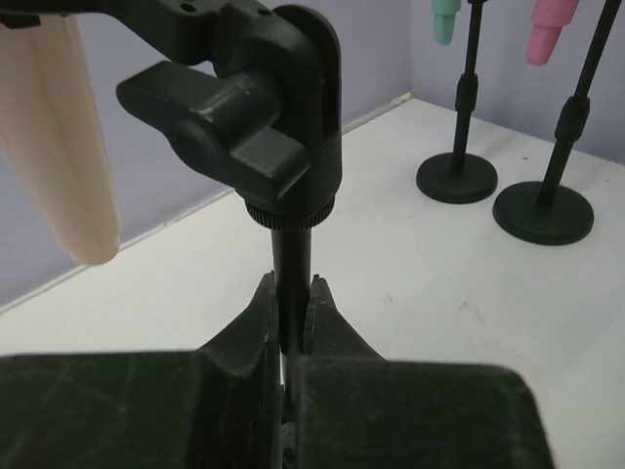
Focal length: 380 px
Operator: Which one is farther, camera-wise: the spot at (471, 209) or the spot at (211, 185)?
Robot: the spot at (211, 185)
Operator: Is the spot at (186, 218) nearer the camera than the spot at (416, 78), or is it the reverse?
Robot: the spot at (186, 218)
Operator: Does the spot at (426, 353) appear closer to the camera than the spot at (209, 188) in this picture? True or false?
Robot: true
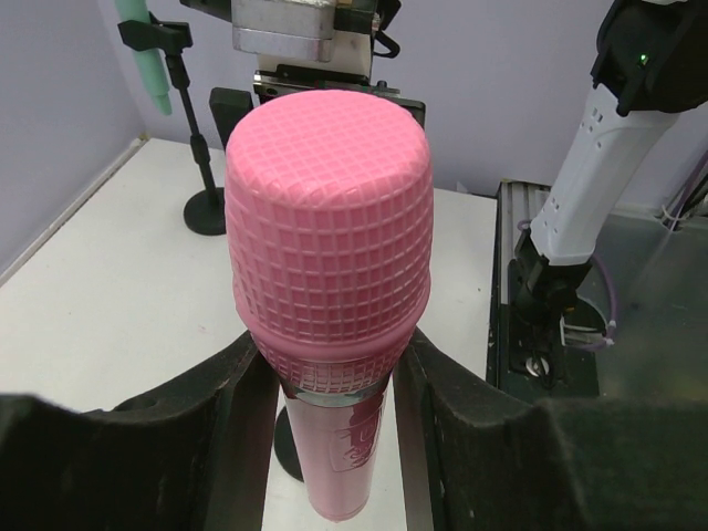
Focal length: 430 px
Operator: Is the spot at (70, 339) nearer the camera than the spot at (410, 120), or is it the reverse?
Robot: the spot at (410, 120)
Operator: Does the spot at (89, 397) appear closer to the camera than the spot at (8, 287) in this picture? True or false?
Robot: true
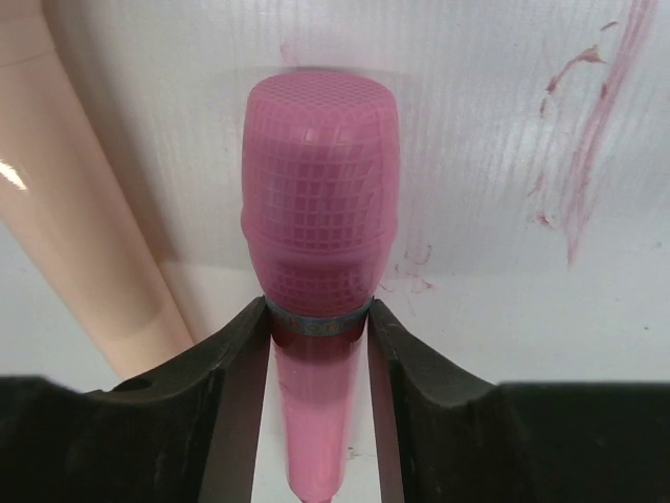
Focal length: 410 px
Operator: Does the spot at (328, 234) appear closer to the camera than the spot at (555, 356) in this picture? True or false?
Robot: true
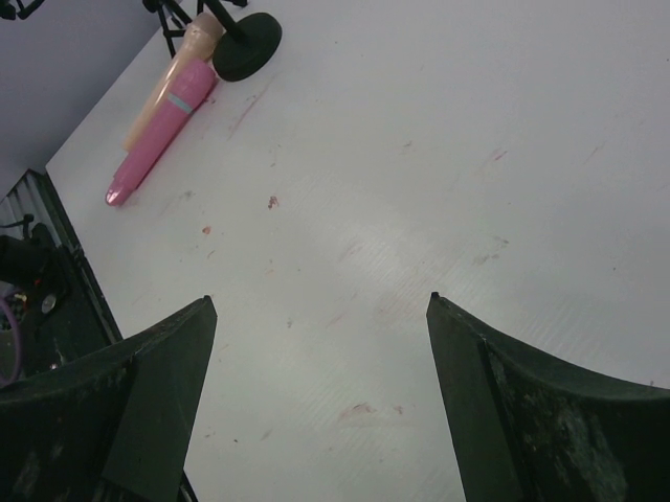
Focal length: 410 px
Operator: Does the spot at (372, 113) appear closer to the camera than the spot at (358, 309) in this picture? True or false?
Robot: false
